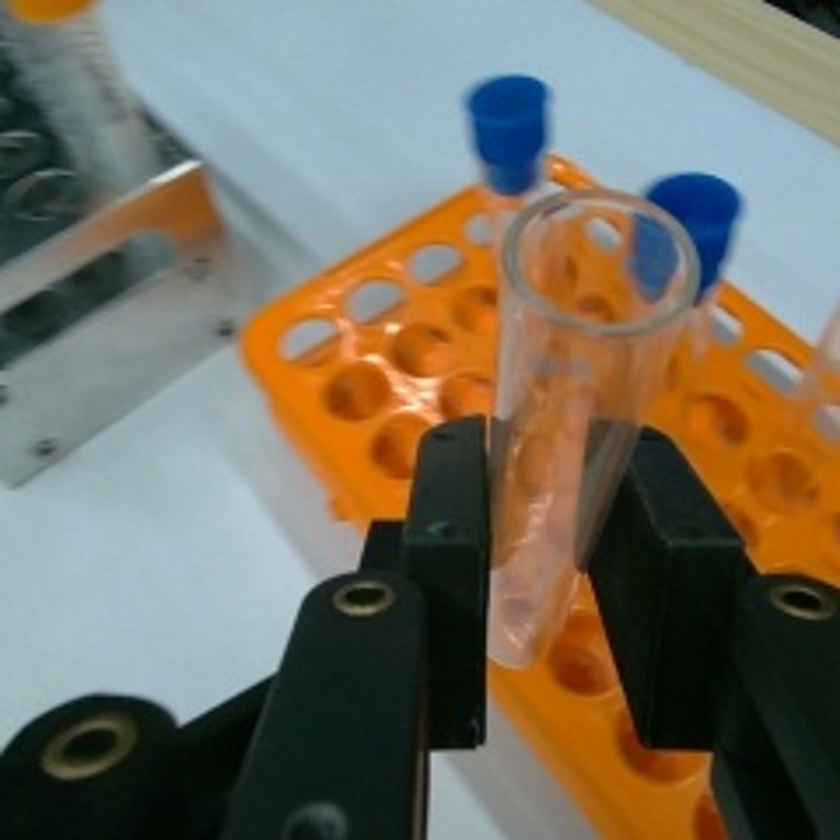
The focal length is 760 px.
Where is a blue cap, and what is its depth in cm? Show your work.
Location: (509, 96)
Edges: (507, 78), (507, 194)
Span in pixels = 194 - 78 = 116 px
Actual span ≈ 2.2 cm
Distance from the camera = focal length * actual span / span in pixels = 760 * 2.2 / 116 = 14.4 cm
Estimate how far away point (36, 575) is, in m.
0.23
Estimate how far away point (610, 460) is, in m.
0.07
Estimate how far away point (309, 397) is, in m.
0.20
